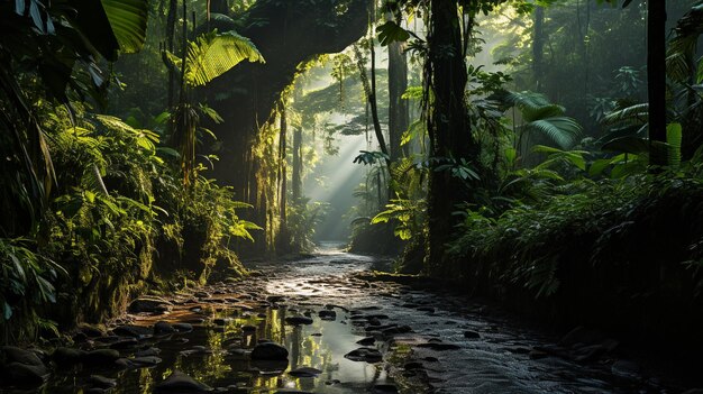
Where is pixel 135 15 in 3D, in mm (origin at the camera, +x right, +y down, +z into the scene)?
(-1480, -1246, 3844)

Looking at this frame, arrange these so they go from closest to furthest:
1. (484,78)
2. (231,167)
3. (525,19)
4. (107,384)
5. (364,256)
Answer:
(107,384) → (484,78) → (231,167) → (364,256) → (525,19)

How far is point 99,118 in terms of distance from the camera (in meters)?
6.35

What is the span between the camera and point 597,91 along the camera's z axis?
20734 mm

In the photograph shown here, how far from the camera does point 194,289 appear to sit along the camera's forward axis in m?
8.05

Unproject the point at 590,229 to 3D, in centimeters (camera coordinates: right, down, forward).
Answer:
(176, 24, 414)

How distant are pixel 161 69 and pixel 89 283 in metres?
13.7

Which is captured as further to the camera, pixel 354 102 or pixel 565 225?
pixel 354 102

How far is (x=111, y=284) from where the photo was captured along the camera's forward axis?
5.07m

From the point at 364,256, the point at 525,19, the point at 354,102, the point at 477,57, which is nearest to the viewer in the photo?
the point at 364,256

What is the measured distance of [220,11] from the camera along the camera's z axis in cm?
1559

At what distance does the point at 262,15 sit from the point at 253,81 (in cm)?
178

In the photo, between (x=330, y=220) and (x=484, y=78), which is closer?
(x=484, y=78)

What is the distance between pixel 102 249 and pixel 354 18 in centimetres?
1217

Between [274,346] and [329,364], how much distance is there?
1.30 feet

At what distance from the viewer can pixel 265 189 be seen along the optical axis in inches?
632

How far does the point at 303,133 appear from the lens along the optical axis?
4078 centimetres

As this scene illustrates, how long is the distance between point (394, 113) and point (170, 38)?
10389mm

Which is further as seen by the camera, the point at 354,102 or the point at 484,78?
the point at 354,102

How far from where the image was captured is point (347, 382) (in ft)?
10.1

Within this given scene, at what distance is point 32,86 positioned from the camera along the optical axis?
4871 millimetres

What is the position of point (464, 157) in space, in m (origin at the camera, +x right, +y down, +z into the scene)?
(1.80, -0.63, 8.97)

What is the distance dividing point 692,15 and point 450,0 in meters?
4.83
